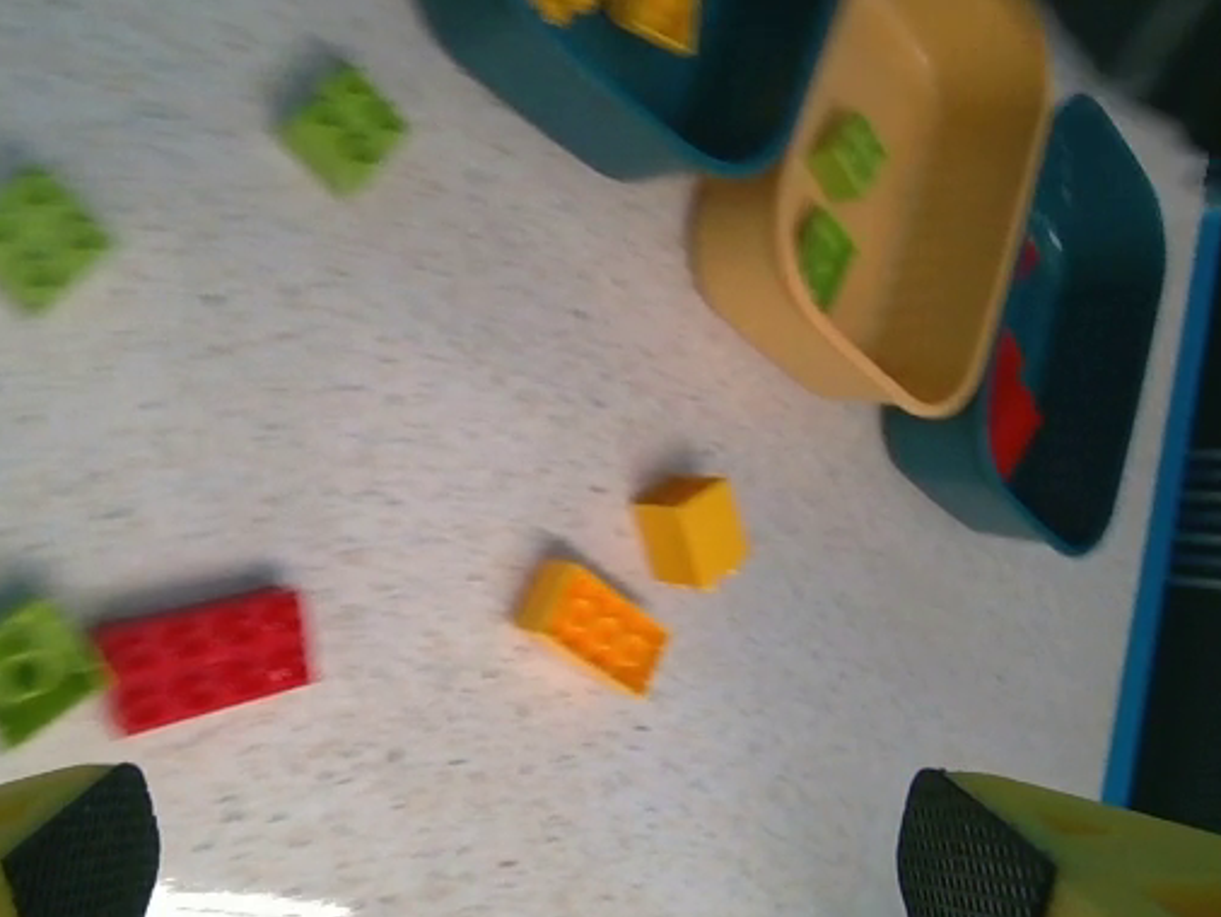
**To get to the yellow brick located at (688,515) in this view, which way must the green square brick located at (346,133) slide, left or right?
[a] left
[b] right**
b

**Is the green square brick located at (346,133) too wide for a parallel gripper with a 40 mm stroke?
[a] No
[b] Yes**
a

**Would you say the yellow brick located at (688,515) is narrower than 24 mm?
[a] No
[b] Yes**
a

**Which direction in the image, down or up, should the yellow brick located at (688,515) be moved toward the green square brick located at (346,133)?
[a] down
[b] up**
b

